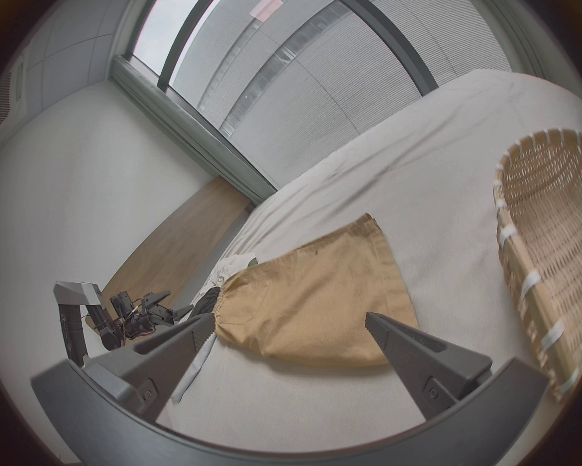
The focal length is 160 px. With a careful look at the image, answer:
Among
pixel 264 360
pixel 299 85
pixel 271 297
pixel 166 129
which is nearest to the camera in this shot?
pixel 264 360

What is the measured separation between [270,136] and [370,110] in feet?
2.430

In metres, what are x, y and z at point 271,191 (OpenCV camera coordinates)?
(-0.172, -0.361, 1.392)

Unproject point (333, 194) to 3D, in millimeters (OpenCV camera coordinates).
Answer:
(132, -118, 484)

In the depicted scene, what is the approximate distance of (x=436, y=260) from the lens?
15.1 cm

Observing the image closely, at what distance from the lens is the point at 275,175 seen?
1343 millimetres

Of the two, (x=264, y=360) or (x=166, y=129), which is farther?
(x=166, y=129)

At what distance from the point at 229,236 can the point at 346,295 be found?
4.054 ft

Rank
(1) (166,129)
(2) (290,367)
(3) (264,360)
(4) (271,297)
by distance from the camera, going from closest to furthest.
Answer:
(2) (290,367) < (3) (264,360) < (4) (271,297) < (1) (166,129)

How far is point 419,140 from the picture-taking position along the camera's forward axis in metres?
0.329

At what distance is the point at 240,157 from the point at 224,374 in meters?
1.429

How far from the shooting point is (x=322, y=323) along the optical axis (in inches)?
7.22

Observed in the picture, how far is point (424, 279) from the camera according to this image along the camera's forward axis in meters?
0.149

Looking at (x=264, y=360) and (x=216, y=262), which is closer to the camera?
(x=264, y=360)

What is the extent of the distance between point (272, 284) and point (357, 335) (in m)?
0.242

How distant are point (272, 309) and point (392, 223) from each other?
25.2 centimetres

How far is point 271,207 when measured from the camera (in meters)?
1.011

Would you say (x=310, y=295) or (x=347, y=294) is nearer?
(x=347, y=294)

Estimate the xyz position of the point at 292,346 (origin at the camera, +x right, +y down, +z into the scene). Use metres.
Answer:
(0.002, 0.140, 0.176)

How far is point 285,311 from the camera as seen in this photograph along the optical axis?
0.234 meters

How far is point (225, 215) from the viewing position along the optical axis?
4.185ft

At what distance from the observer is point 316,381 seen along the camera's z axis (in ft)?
0.506

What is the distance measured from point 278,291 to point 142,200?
4.123 ft
